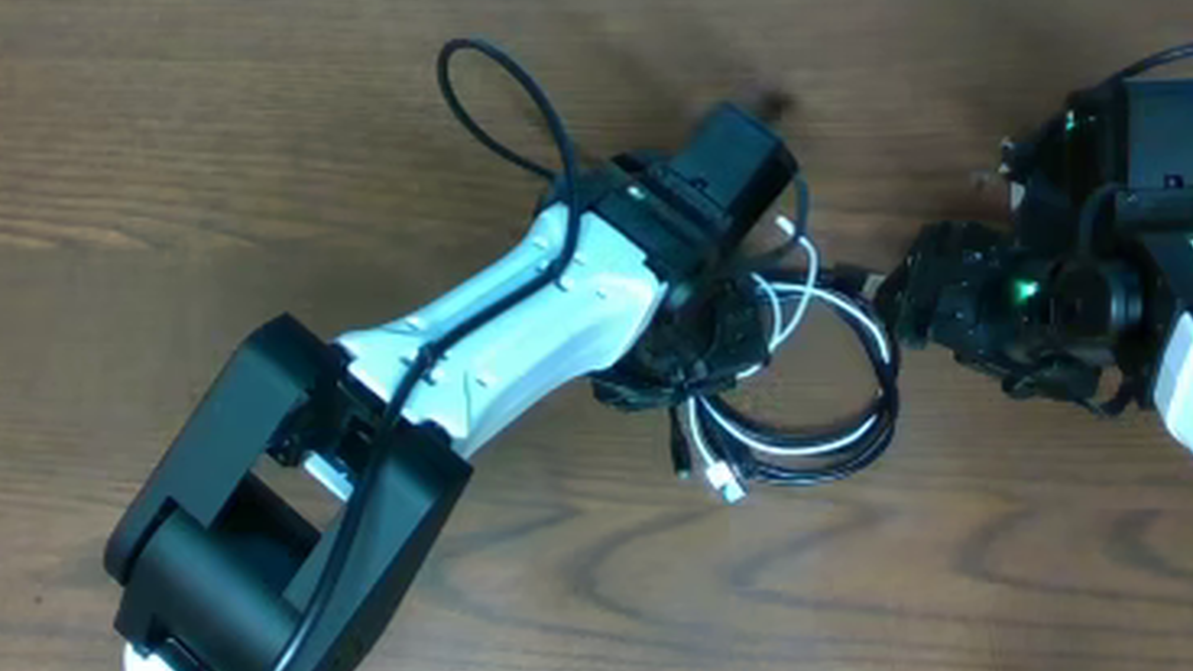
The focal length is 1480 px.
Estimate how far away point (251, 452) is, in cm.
51.1
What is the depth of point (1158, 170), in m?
0.639
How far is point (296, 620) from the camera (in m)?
0.513
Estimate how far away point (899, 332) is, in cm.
77.1
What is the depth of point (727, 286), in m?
0.833
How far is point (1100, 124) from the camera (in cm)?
66.4
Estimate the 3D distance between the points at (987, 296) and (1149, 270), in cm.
16.2
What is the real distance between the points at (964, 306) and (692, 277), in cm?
17.3
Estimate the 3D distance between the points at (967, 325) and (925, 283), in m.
0.032
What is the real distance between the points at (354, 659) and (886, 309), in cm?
41.3
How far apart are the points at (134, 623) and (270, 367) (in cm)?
11.5
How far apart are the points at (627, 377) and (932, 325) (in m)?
0.173
